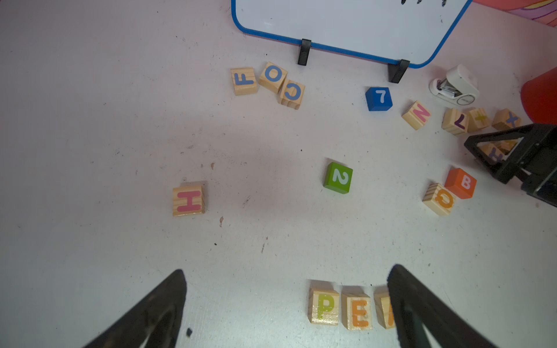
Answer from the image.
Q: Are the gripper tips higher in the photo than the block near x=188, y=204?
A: No
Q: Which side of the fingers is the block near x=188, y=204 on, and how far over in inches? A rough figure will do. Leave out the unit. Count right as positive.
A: -4
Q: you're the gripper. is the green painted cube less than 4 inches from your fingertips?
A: No
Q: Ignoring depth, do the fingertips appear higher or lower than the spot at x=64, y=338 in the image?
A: Higher
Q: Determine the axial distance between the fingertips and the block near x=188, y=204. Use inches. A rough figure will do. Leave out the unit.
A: 4
